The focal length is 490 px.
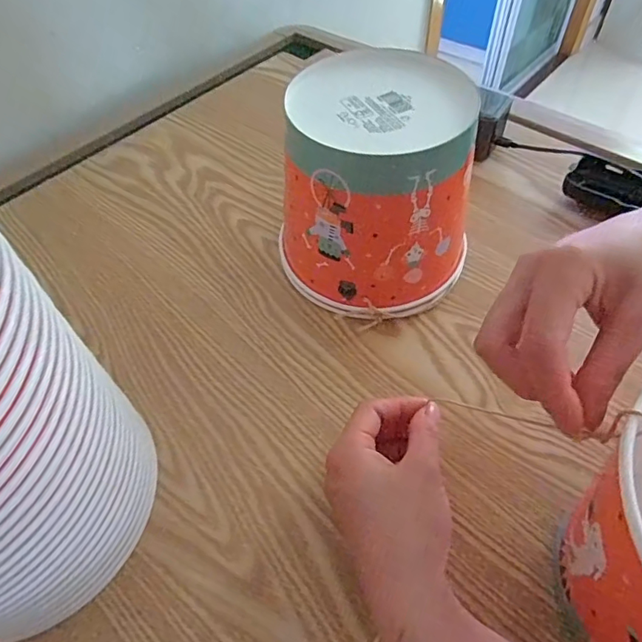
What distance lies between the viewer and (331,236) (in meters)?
0.346

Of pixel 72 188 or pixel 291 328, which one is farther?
pixel 72 188

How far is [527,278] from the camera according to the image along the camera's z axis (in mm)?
228

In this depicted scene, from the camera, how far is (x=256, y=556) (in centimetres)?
29.3

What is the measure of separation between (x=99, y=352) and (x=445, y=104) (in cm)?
31.4

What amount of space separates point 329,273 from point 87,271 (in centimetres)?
22.3

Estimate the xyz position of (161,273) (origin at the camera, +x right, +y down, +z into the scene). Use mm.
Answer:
(-142, -42, 432)

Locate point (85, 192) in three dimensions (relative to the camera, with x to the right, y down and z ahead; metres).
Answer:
(-0.244, -0.134, 0.504)

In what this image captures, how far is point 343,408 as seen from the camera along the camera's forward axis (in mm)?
348

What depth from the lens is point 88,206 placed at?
0.489m

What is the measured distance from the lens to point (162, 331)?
1.289 feet

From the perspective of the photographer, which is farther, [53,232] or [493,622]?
[53,232]

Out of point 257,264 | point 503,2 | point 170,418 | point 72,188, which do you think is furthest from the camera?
point 503,2

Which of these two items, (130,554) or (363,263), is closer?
(130,554)

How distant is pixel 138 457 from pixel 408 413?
0.176m

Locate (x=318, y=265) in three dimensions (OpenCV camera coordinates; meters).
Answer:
(-0.002, -0.043, 0.374)

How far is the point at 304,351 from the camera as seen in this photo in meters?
0.379

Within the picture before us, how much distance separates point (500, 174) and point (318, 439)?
335 millimetres

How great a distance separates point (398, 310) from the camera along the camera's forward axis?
38.7 cm

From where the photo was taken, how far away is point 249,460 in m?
0.328

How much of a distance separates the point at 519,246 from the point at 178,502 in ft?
1.142

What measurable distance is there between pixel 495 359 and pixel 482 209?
270 millimetres

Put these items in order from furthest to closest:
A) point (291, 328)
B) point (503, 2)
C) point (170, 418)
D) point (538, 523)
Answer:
point (503, 2) → point (291, 328) → point (170, 418) → point (538, 523)
